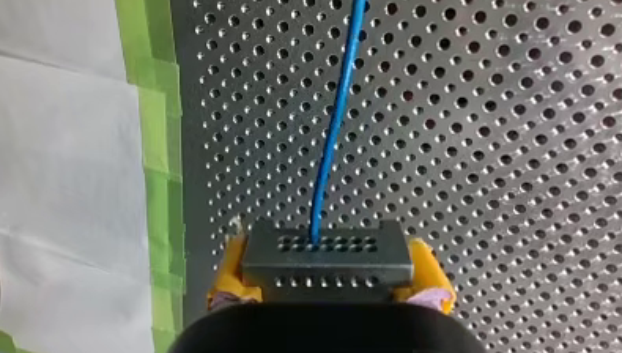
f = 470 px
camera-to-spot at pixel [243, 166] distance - 43.1 cm
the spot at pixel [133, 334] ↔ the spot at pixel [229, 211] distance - 25.3 cm
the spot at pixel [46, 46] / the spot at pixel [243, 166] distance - 20.6 cm
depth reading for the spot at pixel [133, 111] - 43.9 cm
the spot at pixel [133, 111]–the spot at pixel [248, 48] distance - 13.4 cm
